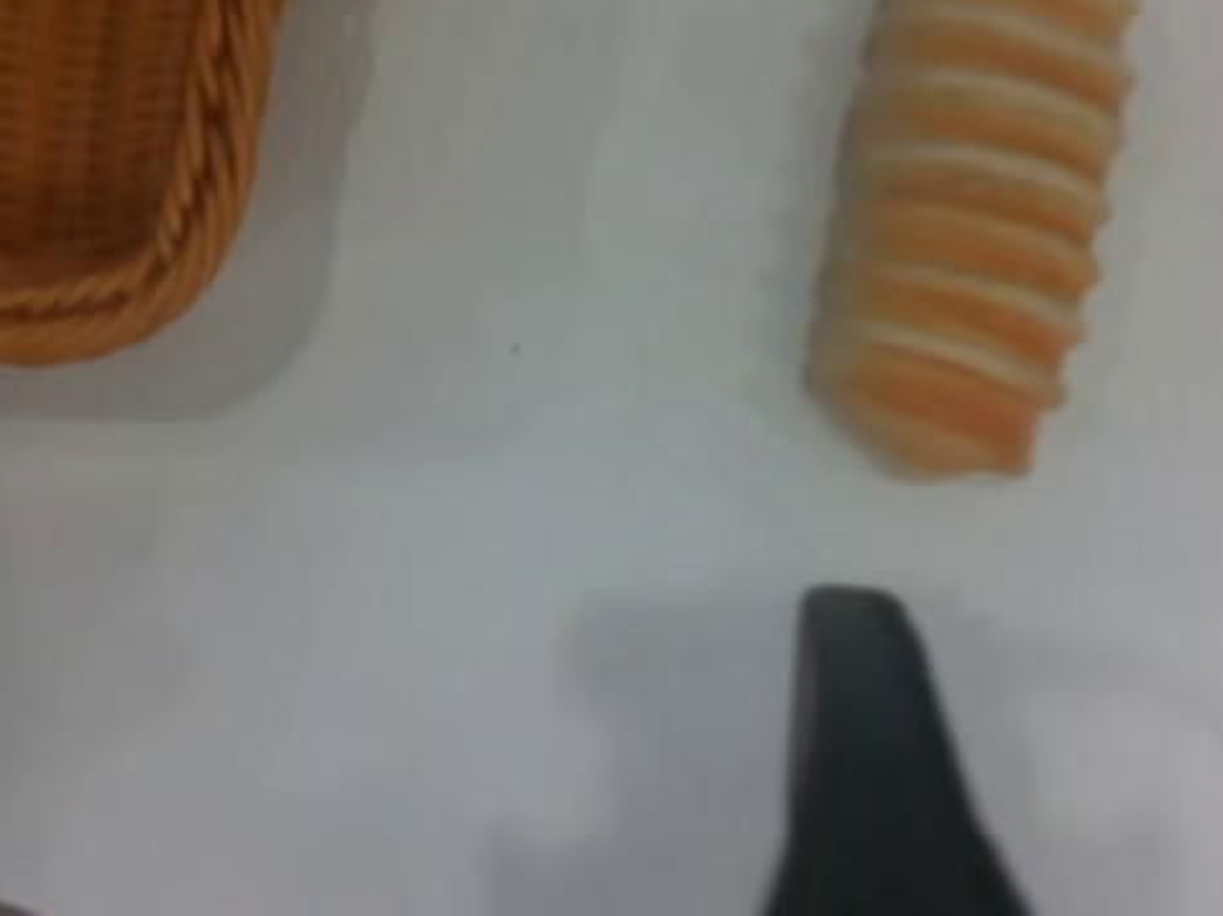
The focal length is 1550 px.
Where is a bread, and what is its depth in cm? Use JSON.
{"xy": [981, 254], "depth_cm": 34.9}
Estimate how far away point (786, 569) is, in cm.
37.4
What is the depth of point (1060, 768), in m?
0.366
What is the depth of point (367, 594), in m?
0.371
